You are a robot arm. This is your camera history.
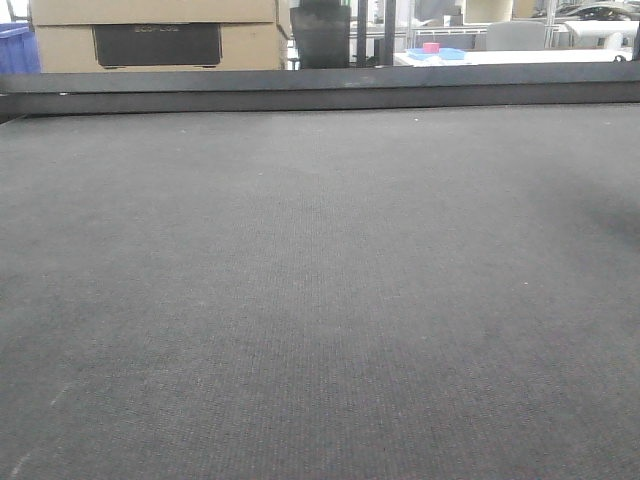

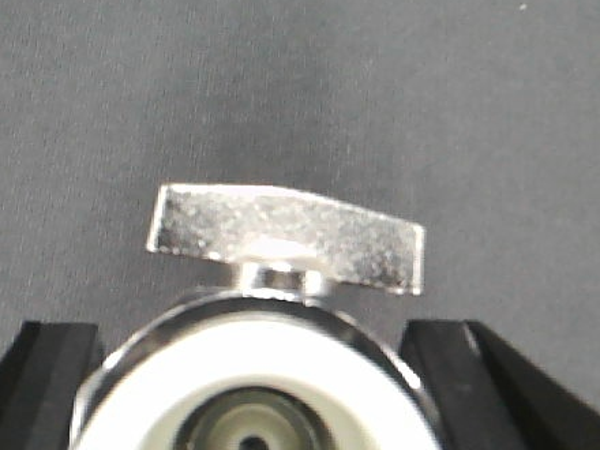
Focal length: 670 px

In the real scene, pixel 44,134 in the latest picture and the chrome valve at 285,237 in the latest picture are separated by 275 mm, point to point.
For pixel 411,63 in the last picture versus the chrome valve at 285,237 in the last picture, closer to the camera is the chrome valve at 285,237 in the last picture.
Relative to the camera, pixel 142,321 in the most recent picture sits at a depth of 338 mm.
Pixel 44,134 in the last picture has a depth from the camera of 354 mm.
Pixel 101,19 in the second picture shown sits 376 mm from the camera.
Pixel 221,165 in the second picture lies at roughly 366 mm from the camera.
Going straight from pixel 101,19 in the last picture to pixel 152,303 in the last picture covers 167 mm.
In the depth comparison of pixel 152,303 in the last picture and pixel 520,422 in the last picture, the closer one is pixel 520,422 in the last picture.
